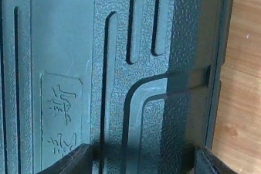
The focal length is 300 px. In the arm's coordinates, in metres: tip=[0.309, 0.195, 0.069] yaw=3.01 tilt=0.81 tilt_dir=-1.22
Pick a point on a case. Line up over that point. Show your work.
Case: at (65, 22)
Spot straight below the gripper: (143, 152)
Offset right in the image ~ -0.034 m
Offset up in the image ~ 0.063 m
Image right, in the arm's axes = (cos(yaw), sin(yaw)) = (cos(3.01), sin(3.01)) = (-0.991, 0.131)
Image up, in the arm's axes = (-sin(yaw), cos(yaw)) = (-0.131, -0.991)
Move = offset right * image right + offset up * image up = -0.034 * (-0.991, 0.131) + 0.063 * (-0.131, -0.991) = (0.025, -0.067) m
Goal = tip + move = (0.309, 0.195) + (0.025, -0.067) = (0.334, 0.128) m
Length of the move = sqrt(0.025**2 + (-0.067)**2) = 0.072 m
Lined up to begin with (within 0.02 m)? 0.072 >= 0.02, so no
